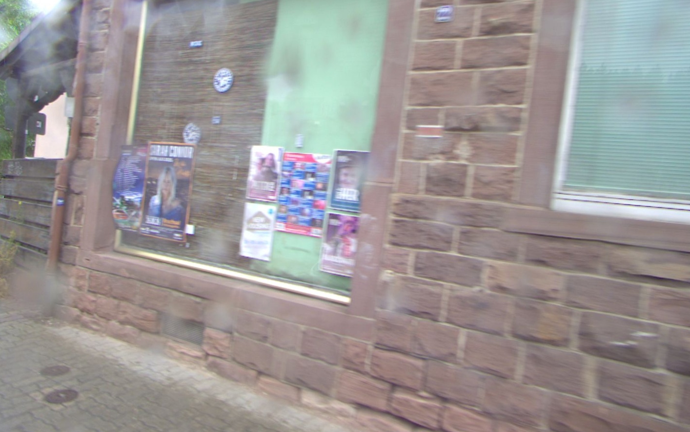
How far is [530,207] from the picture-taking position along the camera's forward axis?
2777 millimetres

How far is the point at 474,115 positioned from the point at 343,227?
116cm

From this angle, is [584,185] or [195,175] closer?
[584,185]

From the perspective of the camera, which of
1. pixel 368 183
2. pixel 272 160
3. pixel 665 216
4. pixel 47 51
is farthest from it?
pixel 47 51

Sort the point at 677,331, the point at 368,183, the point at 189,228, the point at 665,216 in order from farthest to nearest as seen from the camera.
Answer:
1. the point at 189,228
2. the point at 368,183
3. the point at 665,216
4. the point at 677,331

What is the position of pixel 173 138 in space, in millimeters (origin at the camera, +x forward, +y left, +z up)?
(4275, 1559, 676)

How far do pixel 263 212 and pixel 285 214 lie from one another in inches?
8.9

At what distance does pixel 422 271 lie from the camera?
298cm

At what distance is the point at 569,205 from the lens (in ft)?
9.53

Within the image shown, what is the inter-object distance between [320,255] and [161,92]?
219 centimetres

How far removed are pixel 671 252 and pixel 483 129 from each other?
1.10 meters

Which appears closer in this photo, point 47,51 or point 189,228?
point 189,228

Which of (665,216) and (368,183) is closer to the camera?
(665,216)

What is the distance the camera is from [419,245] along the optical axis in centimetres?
301

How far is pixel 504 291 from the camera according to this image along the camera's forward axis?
2.77 meters

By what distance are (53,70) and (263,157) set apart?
310 centimetres

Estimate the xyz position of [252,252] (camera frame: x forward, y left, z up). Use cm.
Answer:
(383, 75, -28)

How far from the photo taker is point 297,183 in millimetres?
3677

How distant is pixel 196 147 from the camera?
4129 millimetres

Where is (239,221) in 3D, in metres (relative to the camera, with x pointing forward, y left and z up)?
(3.94, 0.88, -0.04)

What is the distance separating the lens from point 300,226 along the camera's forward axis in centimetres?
364

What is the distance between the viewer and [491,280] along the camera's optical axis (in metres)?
2.82

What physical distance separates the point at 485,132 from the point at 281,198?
1599 millimetres
